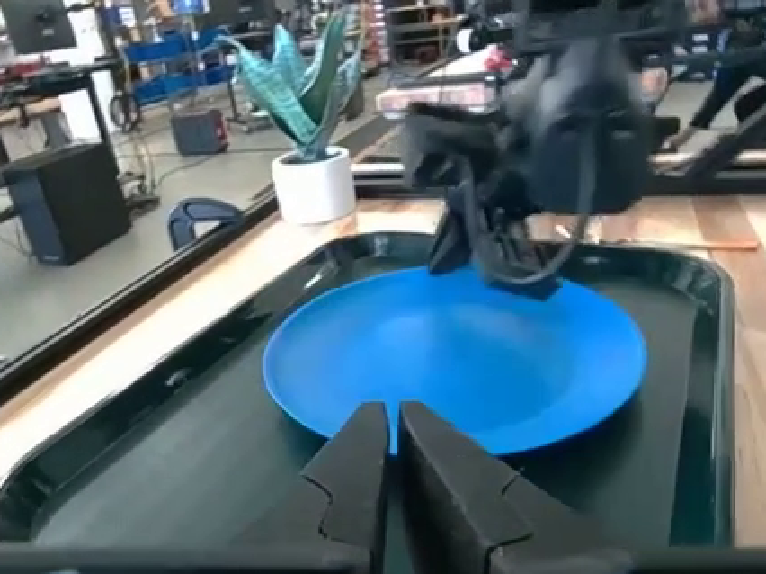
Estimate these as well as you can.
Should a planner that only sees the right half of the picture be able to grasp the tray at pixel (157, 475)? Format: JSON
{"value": "no"}
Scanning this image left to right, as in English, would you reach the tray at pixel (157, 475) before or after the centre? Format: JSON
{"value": "before"}
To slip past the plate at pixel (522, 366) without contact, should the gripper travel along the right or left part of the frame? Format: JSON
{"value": "left"}
